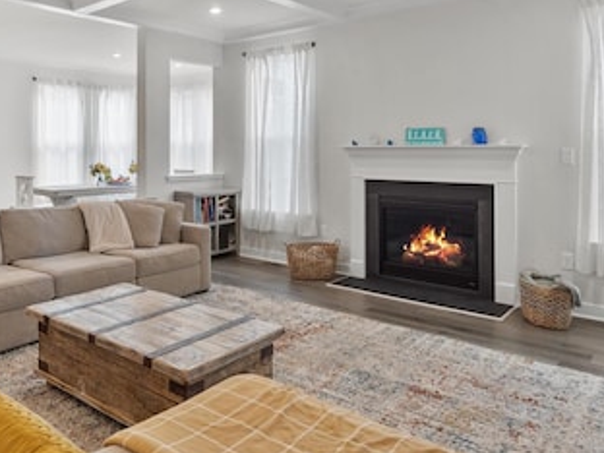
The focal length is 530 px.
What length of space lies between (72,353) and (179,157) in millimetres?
6173

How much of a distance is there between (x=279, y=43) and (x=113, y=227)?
288 cm

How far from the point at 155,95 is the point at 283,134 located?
1468mm

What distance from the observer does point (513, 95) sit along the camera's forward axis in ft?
15.0

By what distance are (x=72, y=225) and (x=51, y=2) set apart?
2050mm

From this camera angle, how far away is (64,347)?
2671mm

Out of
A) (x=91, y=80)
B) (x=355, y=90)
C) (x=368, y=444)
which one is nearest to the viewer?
(x=368, y=444)

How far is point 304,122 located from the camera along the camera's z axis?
18.5 ft

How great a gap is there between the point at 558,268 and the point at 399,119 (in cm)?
178

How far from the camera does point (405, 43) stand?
4.99 meters

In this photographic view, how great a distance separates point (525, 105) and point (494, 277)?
144 cm

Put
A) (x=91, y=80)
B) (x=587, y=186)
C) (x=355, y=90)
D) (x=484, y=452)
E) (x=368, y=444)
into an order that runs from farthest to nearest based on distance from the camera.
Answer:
(x=91, y=80) > (x=355, y=90) > (x=587, y=186) > (x=484, y=452) > (x=368, y=444)

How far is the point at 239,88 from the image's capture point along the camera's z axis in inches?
241

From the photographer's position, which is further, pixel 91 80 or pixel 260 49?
pixel 91 80

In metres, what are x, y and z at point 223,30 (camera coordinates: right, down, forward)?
(-0.93, -2.30, 5.83)

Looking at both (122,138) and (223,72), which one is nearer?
(223,72)

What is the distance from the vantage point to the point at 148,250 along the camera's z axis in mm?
4317

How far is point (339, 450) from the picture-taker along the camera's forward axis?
1640mm

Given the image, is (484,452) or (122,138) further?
(122,138)

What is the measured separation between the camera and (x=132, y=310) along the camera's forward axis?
2799mm

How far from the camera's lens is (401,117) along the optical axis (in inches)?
202

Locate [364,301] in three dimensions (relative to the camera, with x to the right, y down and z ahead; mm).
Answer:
(477, 573, 4696)

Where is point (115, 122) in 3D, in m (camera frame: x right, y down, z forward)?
(-3.28, -1.82, 8.70)
